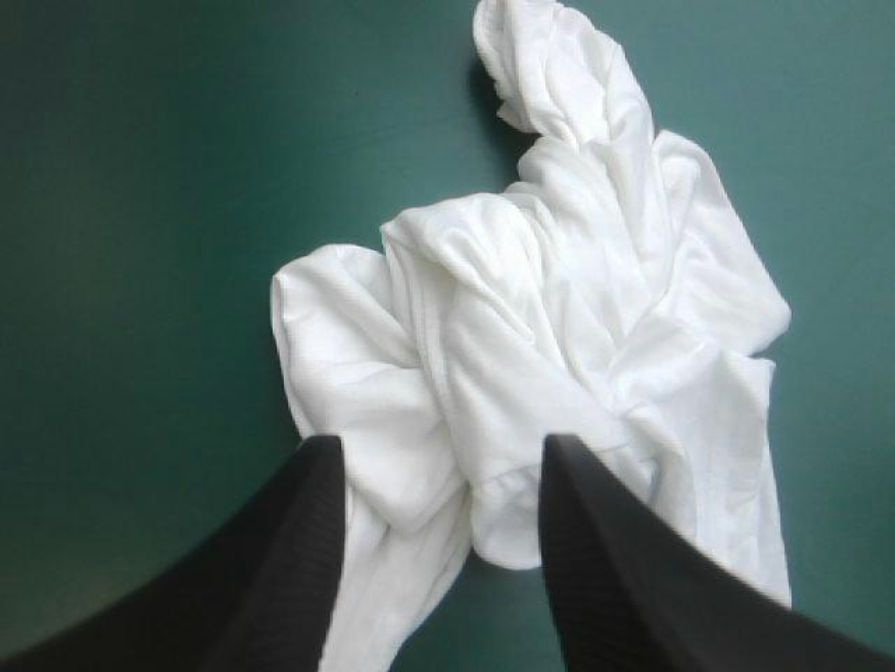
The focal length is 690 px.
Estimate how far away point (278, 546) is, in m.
0.08
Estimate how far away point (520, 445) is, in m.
0.26
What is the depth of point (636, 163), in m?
0.33
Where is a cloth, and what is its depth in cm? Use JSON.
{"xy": [597, 301], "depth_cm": 28.8}
